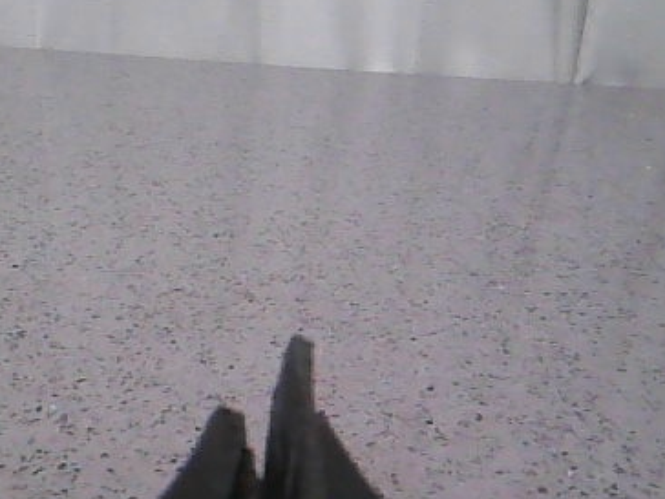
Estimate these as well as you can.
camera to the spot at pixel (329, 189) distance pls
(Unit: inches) Approximately 18.6 inches.
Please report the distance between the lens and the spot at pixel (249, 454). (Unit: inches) Approximately 4.6 inches.
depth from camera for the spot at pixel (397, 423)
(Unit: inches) Approximately 10.9 inches.
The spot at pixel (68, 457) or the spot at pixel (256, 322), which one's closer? The spot at pixel (68, 457).
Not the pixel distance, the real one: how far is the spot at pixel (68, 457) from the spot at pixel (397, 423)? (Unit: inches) Approximately 3.9 inches.
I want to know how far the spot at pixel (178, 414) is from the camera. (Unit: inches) Approximately 10.6 inches.
